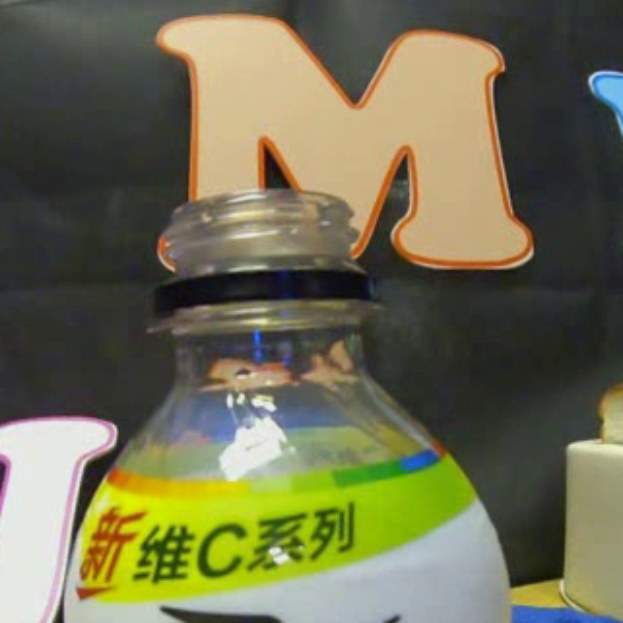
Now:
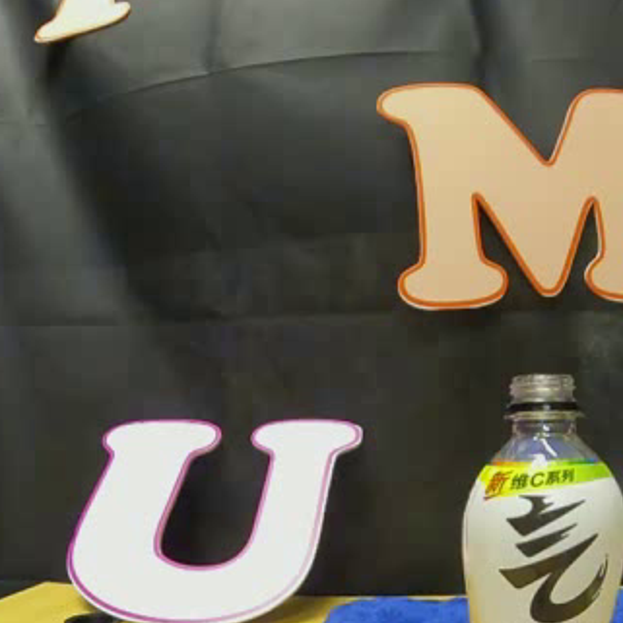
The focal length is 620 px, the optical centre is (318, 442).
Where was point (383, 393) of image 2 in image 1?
[137, 381]
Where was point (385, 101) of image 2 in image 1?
[166, 33]
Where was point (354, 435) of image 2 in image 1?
[106, 436]
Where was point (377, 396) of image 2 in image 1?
[131, 386]
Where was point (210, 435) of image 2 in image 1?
out of view
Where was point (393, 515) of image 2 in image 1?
hidden
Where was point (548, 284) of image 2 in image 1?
[344, 246]
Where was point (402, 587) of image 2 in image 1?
hidden
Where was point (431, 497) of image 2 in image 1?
hidden
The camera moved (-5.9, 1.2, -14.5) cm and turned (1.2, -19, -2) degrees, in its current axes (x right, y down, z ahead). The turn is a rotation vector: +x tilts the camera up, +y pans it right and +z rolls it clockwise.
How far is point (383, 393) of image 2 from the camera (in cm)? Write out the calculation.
In image 1: (137, 381)
Lens distortion: too large to triangulate
Depth ≈ 81.5 cm
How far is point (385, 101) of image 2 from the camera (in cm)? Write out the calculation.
In image 1: (166, 33)
Lens distortion: too large to triangulate
Depth ≈ 74.2 cm
